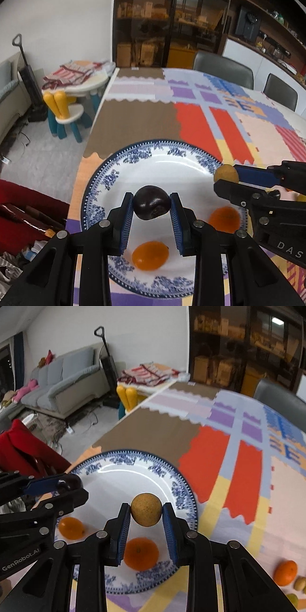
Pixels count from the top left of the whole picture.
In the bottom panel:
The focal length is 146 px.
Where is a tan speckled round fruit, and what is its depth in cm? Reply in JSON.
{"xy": [146, 512], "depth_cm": 10.9}
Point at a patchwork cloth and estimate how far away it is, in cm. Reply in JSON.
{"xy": [250, 471], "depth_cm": 21.7}
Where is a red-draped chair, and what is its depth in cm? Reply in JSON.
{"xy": [22, 449], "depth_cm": 29.0}
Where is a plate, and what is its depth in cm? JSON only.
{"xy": [120, 456], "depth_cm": 24.1}
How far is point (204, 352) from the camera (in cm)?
81.2
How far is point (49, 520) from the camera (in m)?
0.086
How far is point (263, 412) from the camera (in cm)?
34.2
